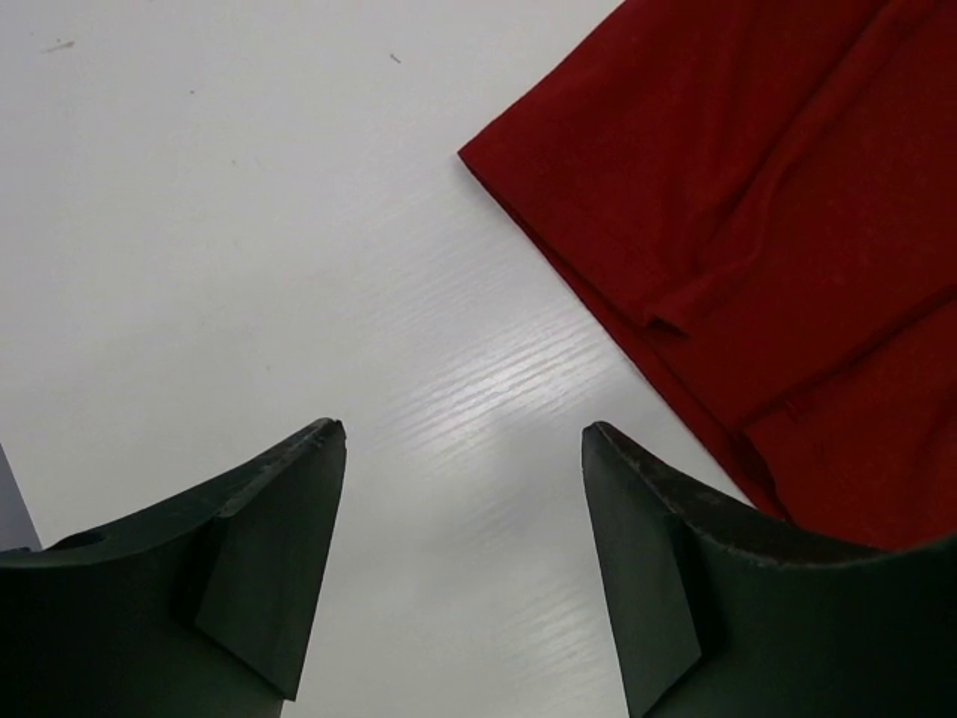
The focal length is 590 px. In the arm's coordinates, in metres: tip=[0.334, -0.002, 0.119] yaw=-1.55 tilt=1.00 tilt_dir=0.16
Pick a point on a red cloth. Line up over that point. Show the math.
Red cloth: pixel (733, 168)
Spot straight below the gripper: (523, 426)
Offset right in the image ≈ 0.088 m
Offset up in the image ≈ 0.103 m
Image right, in the arm's axes = (cos(yaw), sin(yaw)) = (cos(-1.55), sin(-1.55)) = (0.021, -1.000)
Image up, in the arm's axes = (-sin(yaw), cos(yaw)) = (1.000, 0.021)
Move = offset right · image right + offset up · image up = 0.088 · (0.021, -1.000) + 0.103 · (1.000, 0.021) = (0.105, -0.086) m
New position = tip + move = (0.334, -0.002) + (0.105, -0.086) = (0.439, -0.088) m
Length of the move = √(0.105² + (-0.086)²) = 0.136 m
Lined up before moving (within 0.02 m)? 0.136 ≥ 0.02, so no
